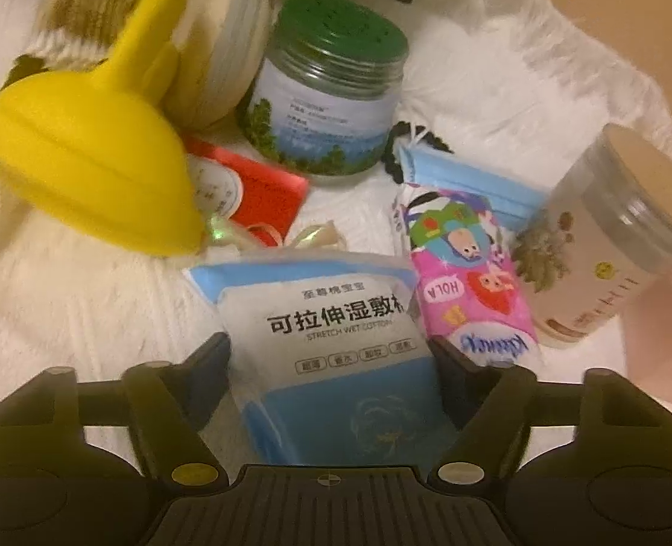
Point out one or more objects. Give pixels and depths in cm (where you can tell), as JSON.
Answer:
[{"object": "pink tissue packet", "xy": [465, 283], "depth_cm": 19.8}, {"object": "yellow funnel-shaped toy", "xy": [97, 144], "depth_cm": 12.2}, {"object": "blue cotton pad pack", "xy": [344, 349]}, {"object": "green-lidded jar", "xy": [326, 96], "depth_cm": 18.7}]

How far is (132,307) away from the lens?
164mm

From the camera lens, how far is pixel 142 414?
78 millimetres

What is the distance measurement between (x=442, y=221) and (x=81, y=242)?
6.71 inches

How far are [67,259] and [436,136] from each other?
24.0cm

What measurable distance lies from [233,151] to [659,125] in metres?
0.358

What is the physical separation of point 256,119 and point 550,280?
0.554ft

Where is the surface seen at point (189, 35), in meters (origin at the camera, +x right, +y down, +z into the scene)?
(-0.068, -0.109, 0.179)

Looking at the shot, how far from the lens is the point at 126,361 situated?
0.151 metres

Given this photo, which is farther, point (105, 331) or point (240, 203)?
point (240, 203)

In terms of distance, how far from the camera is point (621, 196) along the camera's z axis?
0.171 m

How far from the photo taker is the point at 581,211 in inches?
7.59

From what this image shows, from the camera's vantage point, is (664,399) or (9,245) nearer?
(9,245)

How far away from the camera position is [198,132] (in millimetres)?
220

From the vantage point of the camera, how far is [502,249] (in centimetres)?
22.1

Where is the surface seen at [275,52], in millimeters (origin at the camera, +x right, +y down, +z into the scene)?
(-27, -101, 188)

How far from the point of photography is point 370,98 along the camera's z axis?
0.618ft

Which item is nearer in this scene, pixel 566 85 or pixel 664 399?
pixel 664 399
